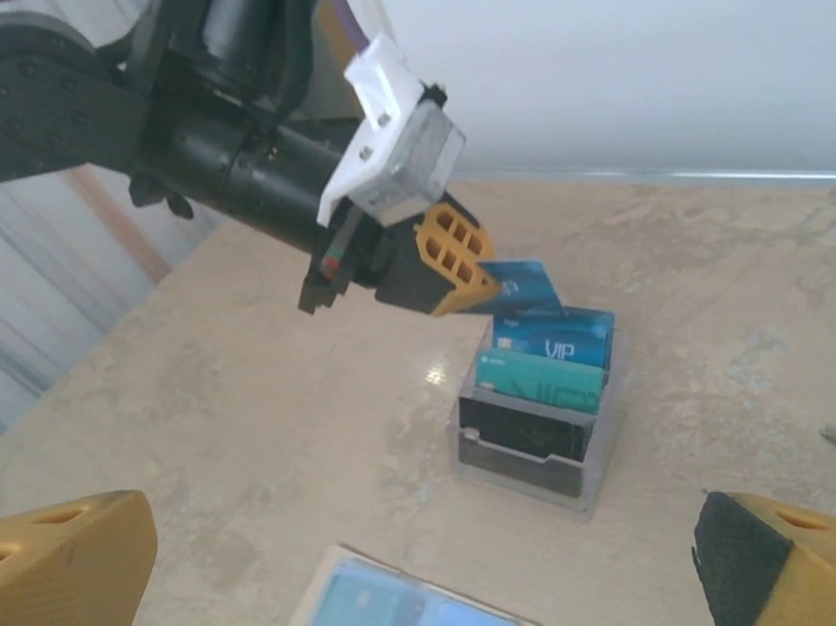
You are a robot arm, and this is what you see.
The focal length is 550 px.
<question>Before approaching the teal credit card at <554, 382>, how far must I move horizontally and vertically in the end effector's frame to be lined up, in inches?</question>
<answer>3.5in right and 5.5in down</answer>
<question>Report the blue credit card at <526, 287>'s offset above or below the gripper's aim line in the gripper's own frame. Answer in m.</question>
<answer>0.058m down</answer>
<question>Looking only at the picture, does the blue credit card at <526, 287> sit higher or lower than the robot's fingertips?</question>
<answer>higher</answer>
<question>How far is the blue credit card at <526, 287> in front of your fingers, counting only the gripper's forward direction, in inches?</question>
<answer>around 9.2in</answer>
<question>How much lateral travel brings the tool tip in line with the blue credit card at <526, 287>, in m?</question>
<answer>0.059m right</answer>
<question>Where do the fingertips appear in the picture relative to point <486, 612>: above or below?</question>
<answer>above</answer>
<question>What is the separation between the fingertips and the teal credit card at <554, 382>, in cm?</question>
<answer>around 30.3cm</answer>
